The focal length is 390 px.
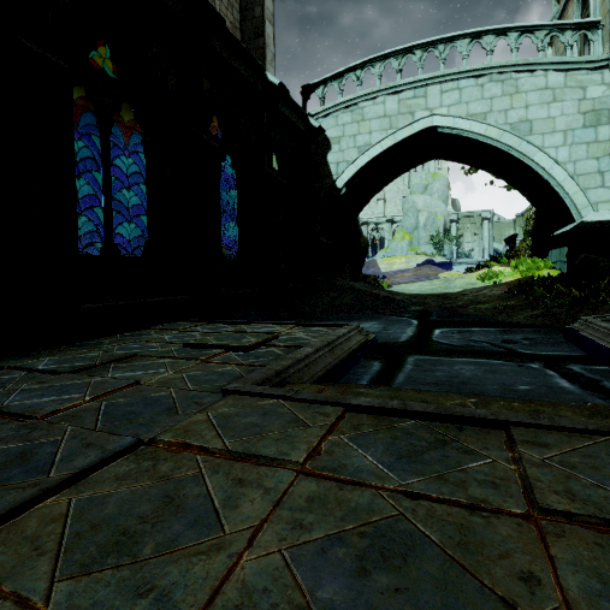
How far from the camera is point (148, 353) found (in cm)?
400

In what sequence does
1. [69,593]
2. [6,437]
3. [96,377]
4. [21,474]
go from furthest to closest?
[96,377]
[6,437]
[21,474]
[69,593]

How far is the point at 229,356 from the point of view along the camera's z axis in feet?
12.4

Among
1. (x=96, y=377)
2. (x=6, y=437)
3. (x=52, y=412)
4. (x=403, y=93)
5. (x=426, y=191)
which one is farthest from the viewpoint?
(x=426, y=191)

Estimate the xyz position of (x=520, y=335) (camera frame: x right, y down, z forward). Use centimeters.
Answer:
(347, 46, 638)

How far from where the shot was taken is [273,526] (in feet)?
4.17

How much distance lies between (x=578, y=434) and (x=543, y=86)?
12758 millimetres

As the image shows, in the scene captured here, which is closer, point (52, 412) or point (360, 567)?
point (360, 567)

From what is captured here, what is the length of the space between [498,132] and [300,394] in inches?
480

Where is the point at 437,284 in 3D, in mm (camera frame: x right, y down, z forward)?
(5426, -898, 16003)

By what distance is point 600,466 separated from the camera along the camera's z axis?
1.56m

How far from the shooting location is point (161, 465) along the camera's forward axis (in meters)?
1.66

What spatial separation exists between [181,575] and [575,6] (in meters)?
19.0

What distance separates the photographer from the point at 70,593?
1017 mm

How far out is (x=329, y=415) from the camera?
6.95 feet

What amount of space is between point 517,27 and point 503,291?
785 centimetres

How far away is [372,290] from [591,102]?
26.0 ft

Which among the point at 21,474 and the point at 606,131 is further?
the point at 606,131

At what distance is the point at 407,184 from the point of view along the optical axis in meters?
48.7

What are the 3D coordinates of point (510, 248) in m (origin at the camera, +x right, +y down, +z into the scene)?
(10.37, -2.93, 19.67)

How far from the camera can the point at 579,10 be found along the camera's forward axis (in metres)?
13.0

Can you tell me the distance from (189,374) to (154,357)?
2.72 feet

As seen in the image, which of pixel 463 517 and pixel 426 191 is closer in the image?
pixel 463 517
